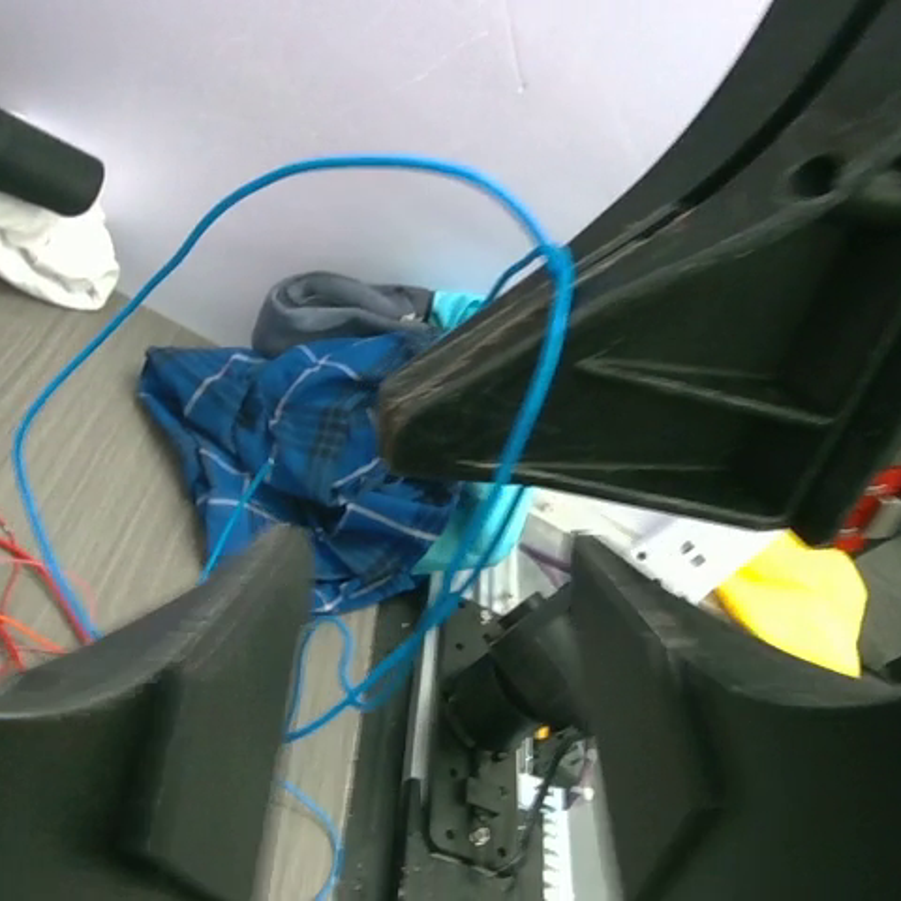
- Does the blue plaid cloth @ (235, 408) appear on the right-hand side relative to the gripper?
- no
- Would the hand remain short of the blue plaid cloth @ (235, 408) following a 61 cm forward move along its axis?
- no
